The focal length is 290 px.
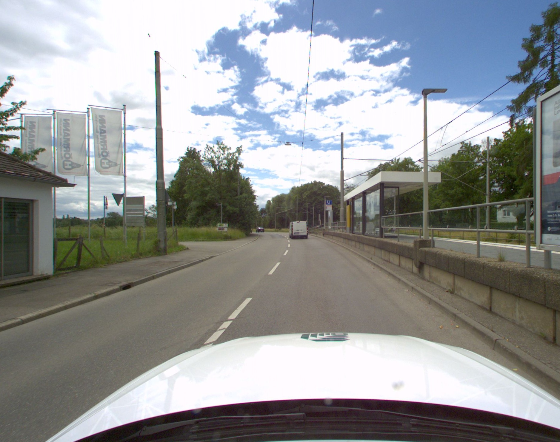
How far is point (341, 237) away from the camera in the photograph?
23.0 m

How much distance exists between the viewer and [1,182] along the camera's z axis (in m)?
8.04

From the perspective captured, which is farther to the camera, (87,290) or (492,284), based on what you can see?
(87,290)

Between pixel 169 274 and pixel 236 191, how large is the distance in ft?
119

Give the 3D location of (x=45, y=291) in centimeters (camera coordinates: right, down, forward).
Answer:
(-537, 163, 762)

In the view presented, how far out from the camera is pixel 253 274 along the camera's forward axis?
943cm

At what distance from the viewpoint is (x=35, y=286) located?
26.4 feet

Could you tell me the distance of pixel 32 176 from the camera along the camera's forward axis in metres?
8.56

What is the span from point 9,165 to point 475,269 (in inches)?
430

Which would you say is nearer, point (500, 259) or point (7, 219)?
point (500, 259)

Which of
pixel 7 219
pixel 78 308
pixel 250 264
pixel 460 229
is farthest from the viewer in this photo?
pixel 250 264

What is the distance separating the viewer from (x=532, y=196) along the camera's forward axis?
3.25 m

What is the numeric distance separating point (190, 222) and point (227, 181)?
7503mm

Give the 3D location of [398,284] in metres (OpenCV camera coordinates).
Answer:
(2.99, 1.58, 6.88)

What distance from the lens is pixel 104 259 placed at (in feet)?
37.7

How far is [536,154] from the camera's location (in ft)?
10.5

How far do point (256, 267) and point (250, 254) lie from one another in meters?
5.44

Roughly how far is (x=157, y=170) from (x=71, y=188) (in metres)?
5.86

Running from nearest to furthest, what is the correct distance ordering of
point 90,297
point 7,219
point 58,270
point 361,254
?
1. point 90,297
2. point 7,219
3. point 58,270
4. point 361,254

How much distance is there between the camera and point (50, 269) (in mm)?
9190

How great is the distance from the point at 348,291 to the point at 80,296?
233 inches

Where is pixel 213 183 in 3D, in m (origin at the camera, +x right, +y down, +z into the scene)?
(-8.21, -4.76, 39.00)

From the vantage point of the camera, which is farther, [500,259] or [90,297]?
[90,297]
